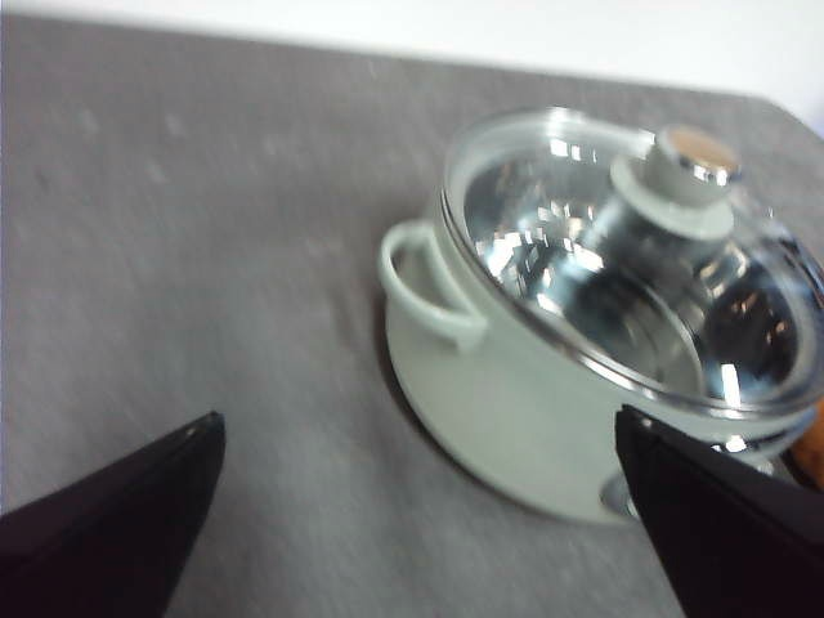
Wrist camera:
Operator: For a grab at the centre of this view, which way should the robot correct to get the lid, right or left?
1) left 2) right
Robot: 2
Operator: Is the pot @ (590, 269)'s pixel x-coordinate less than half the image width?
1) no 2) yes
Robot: 1
